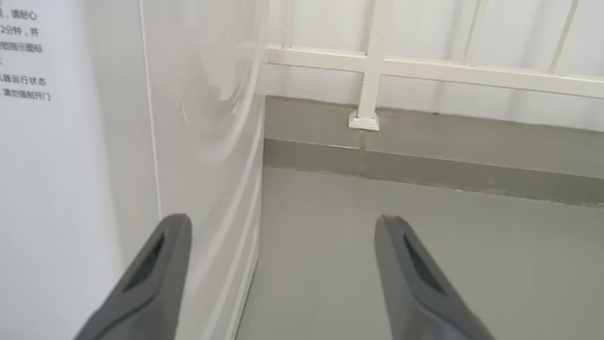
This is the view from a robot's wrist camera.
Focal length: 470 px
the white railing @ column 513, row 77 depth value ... 116.0 cm
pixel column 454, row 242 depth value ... 95.1 cm
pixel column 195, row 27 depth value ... 32.2 cm
